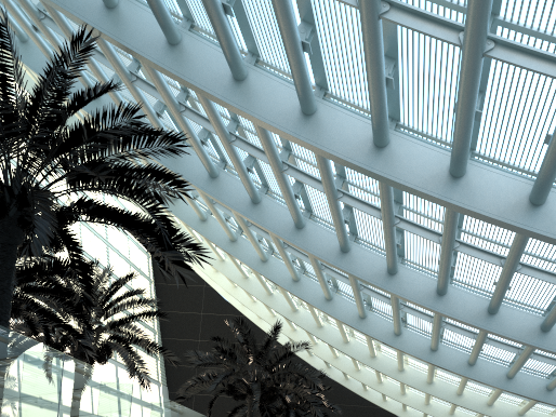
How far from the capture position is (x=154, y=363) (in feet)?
134

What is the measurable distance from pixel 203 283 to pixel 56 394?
3269cm

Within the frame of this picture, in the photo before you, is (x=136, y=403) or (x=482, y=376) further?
(x=482, y=376)

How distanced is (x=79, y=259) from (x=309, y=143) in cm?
447

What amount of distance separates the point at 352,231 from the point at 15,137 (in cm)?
743

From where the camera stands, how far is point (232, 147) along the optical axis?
50.6ft

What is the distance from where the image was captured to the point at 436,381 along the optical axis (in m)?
28.4

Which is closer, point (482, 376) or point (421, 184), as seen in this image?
point (421, 184)

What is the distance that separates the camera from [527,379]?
22.2m

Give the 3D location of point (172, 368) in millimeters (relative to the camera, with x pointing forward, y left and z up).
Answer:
(42693, 4823, -7190)

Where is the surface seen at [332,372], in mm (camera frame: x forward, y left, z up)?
(41078, -2417, -7057)

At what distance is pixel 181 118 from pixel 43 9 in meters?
2.92

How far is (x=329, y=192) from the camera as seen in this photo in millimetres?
14362

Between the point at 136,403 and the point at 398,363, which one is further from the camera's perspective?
the point at 398,363

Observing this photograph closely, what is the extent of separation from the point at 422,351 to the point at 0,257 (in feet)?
42.2

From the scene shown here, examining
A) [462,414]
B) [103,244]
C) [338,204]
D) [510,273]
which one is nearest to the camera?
[510,273]

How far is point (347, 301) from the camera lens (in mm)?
23375

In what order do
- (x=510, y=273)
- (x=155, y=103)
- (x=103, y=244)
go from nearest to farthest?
1. (x=510, y=273)
2. (x=155, y=103)
3. (x=103, y=244)

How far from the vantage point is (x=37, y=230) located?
1092 centimetres

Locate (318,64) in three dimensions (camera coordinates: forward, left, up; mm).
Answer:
(11306, -452, 1562)

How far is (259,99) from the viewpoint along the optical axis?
11894 millimetres

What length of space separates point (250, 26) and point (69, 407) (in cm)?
495

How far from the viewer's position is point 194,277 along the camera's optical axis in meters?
43.9
